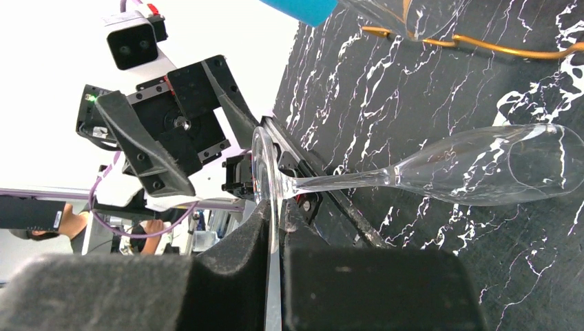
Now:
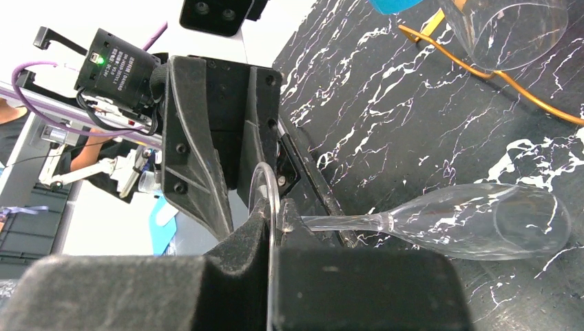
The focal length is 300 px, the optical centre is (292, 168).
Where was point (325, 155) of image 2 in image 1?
[337, 169]
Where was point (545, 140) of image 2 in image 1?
[531, 85]
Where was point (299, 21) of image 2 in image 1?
[287, 54]
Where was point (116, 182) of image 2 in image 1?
[177, 248]
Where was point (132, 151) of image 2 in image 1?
[184, 216]
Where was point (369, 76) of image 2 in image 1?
[355, 82]
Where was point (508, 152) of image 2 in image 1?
[499, 109]
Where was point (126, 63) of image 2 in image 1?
moved
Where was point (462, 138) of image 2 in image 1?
[452, 111]
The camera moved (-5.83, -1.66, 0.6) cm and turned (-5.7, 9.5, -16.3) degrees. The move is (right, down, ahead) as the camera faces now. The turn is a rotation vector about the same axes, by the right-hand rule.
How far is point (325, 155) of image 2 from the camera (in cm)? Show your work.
In image 1: (337, 169)
Lens distortion: small
Corrected for the turn = (337, 169) rotated by (5.7, -9.5, 16.3) degrees = (290, 145)
Parallax in x = 290 − 325 = -35 px
Pixels from centre = 290 − 292 = -2 px
Depth = (focal length × move right − pixels from centre × move ahead) ÷ parallax = (300 × (-5.83) − (-2) × 0.6) ÷ (-35) = (-1749 − (-1.2)) ÷ (-35) = -1747.8 ÷ (-35) = 49.9 cm
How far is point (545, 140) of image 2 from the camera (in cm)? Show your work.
In image 1: (531, 85)
Lens distortion: small
Corrected for the turn = (531, 85) rotated by (5.7, -9.5, 16.3) degrees = (478, 122)
Parallax in x = 478 − 545 = -67 px
Pixels from centre = 478 − 292 = 186 px
Depth = (focal length × move right − pixels from centre × move ahead) ÷ parallax = (300 × (-5.83) − 186 × 0.6) ÷ (-67) = (-1749 − 111.6) ÷ (-67) = -1860.6 ÷ (-67) = 27.8 cm
